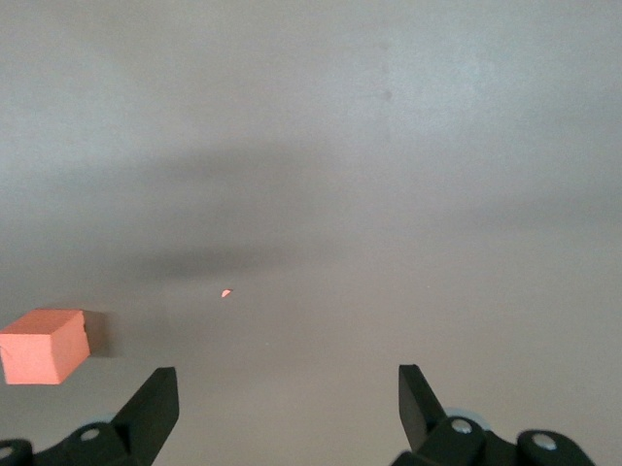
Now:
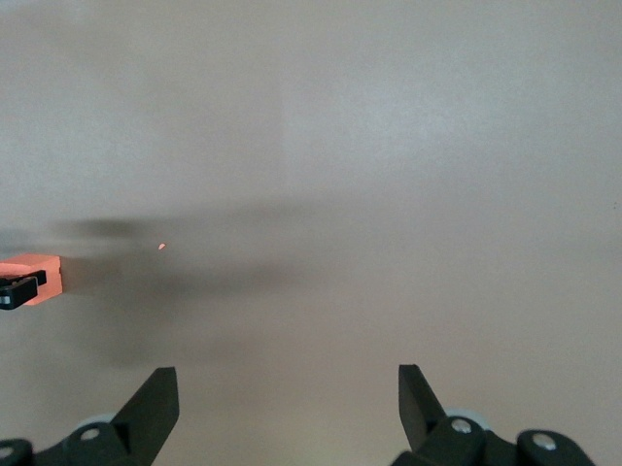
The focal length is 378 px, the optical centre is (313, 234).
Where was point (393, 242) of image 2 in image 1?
[525, 273]
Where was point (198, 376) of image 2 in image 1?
[275, 441]
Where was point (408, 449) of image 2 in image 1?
on the gripper
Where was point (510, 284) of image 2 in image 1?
out of view
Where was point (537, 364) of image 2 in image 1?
out of view
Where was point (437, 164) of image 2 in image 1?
[591, 174]
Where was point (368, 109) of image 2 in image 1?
[507, 104]
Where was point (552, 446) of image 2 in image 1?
on the gripper
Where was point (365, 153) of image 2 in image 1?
[499, 164]
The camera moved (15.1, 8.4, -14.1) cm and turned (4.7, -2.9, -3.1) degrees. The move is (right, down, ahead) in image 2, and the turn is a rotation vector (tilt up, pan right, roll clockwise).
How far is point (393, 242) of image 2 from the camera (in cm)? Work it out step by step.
Same point in image 1: (525, 273)
Lens distortion: small
Corrected for the turn = (525, 273) rotated by (-4.7, 2.9, 3.1) degrees = (551, 319)
Shift in x = 551 - 393 = 158 px
Pixels from centre = 551 - 313 = 238 px
Depth = (focal length * move right - pixels from centre * move ahead) / shift = (378 * 15.1 - 238 * (-14.1)) / 158 = (5707.8 - (-3355.8)) / 158 = 9063.6 / 158 = 57.4 cm
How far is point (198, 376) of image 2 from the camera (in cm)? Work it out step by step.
Same point in image 1: (275, 441)
Lens distortion: small
Corrected for the turn = (275, 441) rotated by (-4.7, 2.9, 3.1) degrees = (280, 480)
Shift in y = 480 - 376 = 104 px
Pixels from centre = 480 - 234 = 246 px
Depth = (focal length * move down - pixels from centre * move ahead) / shift = (378 * 8.4 - 246 * (-14.1)) / 104 = (3175.2 - (-3468.6)) / 104 = 6643.8 / 104 = 63.9 cm
